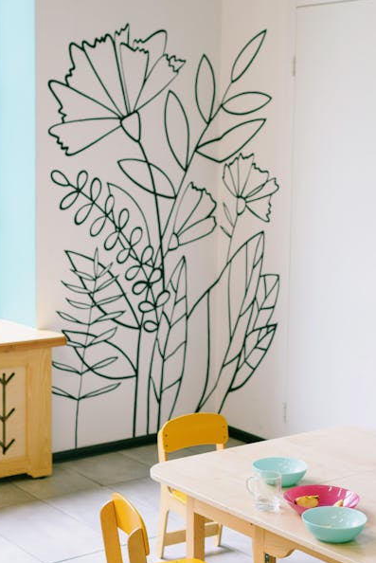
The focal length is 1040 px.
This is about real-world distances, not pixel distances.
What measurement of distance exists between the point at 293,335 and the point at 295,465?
88.4 inches

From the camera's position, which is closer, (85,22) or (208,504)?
(208,504)

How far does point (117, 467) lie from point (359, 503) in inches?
98.1

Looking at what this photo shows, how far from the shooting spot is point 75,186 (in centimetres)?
523

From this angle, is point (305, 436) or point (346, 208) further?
point (346, 208)

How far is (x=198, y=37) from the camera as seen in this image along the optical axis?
5620 mm

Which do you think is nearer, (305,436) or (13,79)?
(305,436)

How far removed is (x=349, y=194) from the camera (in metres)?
4.98

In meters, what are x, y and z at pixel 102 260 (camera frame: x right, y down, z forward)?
(-0.44, -0.11, 5.37)

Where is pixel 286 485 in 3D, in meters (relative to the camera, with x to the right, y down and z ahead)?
(0.29, 0.60, 3.07)

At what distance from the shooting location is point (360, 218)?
4.93 m

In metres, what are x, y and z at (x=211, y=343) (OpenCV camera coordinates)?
(0.13, 0.35, 5.88)

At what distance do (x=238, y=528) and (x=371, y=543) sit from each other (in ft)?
1.76

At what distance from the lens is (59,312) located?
5231 mm

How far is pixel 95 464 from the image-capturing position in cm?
530

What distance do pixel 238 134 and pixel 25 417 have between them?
6.25 ft

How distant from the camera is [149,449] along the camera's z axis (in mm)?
5596

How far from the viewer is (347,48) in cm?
493

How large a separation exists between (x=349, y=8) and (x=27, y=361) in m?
2.28

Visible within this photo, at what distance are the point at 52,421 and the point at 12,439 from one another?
0.28 metres

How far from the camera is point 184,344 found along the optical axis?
5.79m
